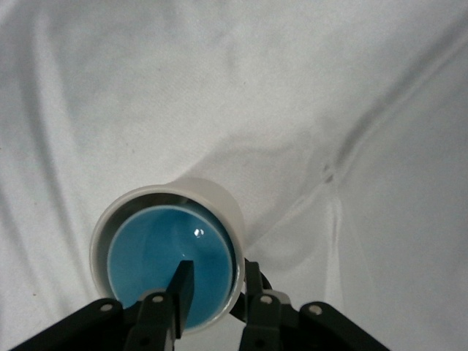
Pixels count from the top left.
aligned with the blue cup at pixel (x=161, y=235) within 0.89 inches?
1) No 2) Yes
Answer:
1
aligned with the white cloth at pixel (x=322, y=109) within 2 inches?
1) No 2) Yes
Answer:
1
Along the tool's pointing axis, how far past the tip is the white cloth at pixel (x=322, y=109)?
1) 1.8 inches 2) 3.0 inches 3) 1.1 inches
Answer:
2
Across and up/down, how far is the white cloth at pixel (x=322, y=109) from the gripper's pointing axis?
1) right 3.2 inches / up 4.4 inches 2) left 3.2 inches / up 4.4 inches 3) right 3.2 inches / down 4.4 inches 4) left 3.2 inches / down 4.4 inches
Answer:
1
